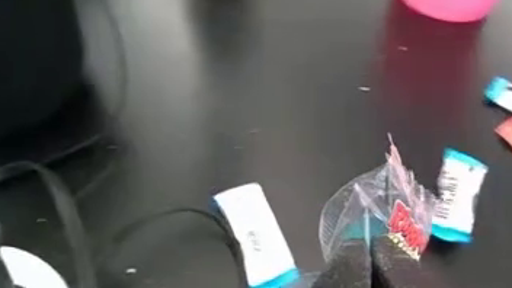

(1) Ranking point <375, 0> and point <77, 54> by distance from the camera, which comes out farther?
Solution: point <375, 0>
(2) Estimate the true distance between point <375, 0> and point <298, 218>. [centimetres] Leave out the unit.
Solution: 29.7
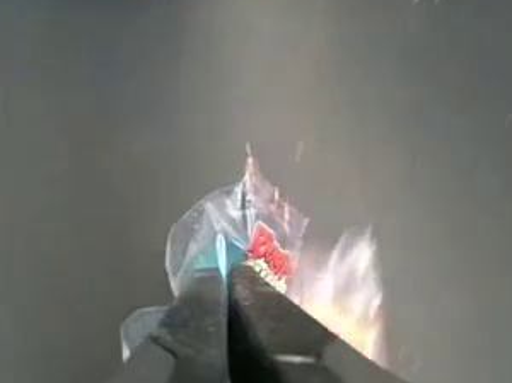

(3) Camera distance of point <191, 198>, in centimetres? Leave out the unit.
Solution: 18.0
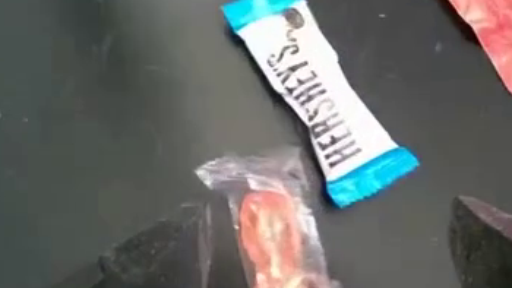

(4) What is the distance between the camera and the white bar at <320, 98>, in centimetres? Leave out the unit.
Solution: 18.3
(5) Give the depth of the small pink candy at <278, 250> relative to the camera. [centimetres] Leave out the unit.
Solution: 17.4
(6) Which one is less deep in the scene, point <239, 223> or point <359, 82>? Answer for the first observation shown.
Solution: point <239, 223>
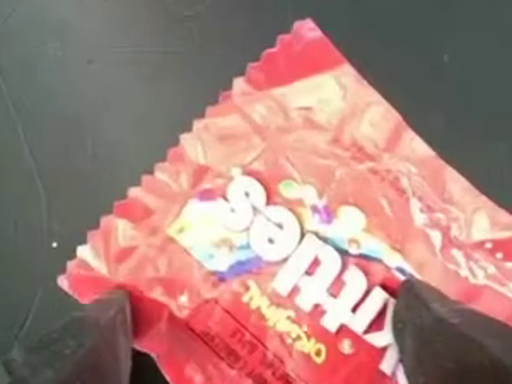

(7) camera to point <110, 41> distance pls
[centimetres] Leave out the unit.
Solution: 11.3
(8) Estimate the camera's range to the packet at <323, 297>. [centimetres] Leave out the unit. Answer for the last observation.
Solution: 10.2
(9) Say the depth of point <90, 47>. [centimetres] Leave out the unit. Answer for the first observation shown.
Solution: 45.3
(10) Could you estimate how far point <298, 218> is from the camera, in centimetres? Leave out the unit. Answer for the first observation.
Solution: 33.9
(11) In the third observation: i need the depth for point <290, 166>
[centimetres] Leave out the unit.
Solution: 18.4
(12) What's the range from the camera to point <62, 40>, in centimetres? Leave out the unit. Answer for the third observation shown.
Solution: 19.4
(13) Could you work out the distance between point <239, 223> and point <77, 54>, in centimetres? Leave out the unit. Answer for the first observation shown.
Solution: 17.7
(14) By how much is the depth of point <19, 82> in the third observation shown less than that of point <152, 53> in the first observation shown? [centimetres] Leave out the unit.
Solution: 26.2
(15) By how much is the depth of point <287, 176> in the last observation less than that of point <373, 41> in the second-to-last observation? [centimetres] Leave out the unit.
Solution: 9.7
